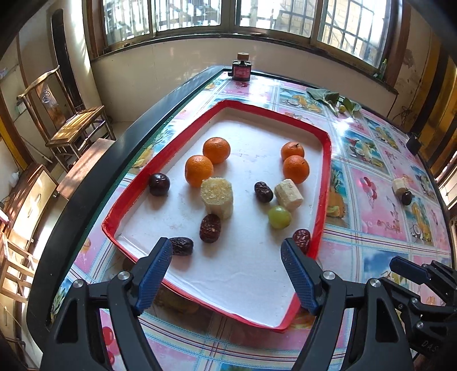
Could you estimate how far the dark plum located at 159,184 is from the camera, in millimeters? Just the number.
180
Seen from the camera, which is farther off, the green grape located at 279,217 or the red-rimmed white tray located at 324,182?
red-rimmed white tray
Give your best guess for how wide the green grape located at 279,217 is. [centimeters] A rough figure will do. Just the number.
2
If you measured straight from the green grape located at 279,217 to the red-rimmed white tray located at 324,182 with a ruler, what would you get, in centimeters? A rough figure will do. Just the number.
8
